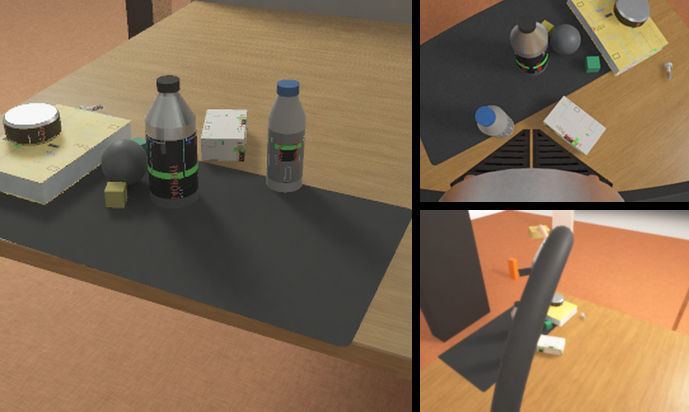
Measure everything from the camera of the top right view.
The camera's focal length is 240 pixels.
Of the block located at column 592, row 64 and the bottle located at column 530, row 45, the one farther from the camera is the block.
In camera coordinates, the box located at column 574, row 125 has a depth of 47.0 centimetres.
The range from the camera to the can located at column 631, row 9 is 49.4 centimetres.
